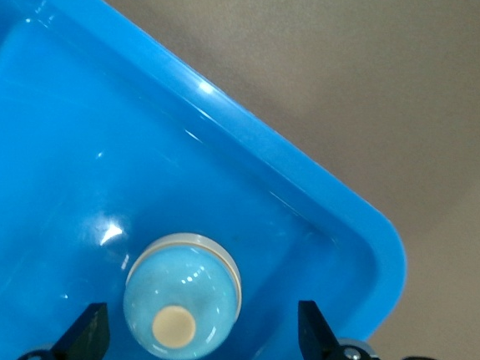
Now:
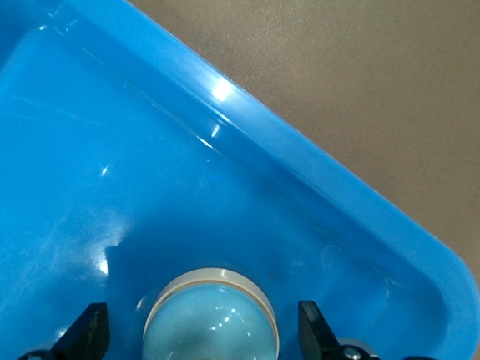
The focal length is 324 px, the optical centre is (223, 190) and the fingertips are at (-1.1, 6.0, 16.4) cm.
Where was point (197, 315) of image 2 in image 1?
[170, 270]
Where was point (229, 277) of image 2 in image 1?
[200, 241]
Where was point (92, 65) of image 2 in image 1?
[76, 55]
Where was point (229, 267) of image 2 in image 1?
[201, 233]
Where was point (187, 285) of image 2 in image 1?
[164, 245]
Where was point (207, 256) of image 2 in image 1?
[183, 223]
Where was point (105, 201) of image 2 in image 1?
[97, 177]
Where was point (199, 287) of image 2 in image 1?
[174, 248]
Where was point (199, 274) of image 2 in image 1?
[176, 237]
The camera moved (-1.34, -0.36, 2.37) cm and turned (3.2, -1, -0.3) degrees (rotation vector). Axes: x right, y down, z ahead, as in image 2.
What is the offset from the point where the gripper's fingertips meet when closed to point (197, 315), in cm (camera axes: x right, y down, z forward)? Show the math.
In image 1: (170, 270)
Lens distortion: small
With the camera's turn undone = (170, 270) rotated by (-3.2, 1, 0.3) degrees = (175, 289)
Parallax in y = 289 - 315 = -26 px
Pixels from centre = 289 - 190 = 99 px
Depth = (focal length · move down - pixels from centre · move ahead) / parallax = (324 · (-0.36) - 99 · 2.37) / (-26) = (-116.64 - 234.63) / (-26) = -351.27 / (-26) = 13.5 cm
Right of the camera = (x - centre x) · depth / focal length = (197 - 223) · 13.5 / 324 = -1.1 cm
Down from the camera = (y - centre y) · depth / focal length = (315 - 190) · 13.5 / 324 = 5.2 cm
Offset = (right, down, depth) - fingertips = (-1.1, 5.2, 13.5) - (-1.1, 6.0, 16.4) = (0.0, -0.8, -2.9) cm
Would closing now pinch that exact spot? maybe
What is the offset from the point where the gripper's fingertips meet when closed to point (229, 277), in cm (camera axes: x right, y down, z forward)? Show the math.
In image 1: (200, 241)
Lens distortion: small
With the camera's turn undone = (200, 241) rotated by (-3.2, 1, 0.3) degrees = (205, 260)
Parallax in x = 205 - 229 = -24 px
Pixels from centre = 205 - 223 = -18 px
Depth = (focal length · move right - pixels from centre · move ahead) / parallax = (324 · (-1.34) - (-18) · 2.37) / (-24) = (-434.16 - (-42.66)) / (-24) = -391.5 / (-24) = 16.3 cm
Right of the camera = (x - centre x) · depth / focal length = (229 - 223) · 16.3 / 324 = 0.3 cm
Down from the camera = (y - centre y) · depth / focal length = (277 - 190) · 16.3 / 324 = 4.4 cm
Offset = (right, down, depth) - fingertips = (0.3, 4.4, 16.3) - (-1.1, 6.0, 16.4) = (1.4, -1.6, -0.1) cm
Would closing now pinch that exact spot? maybe
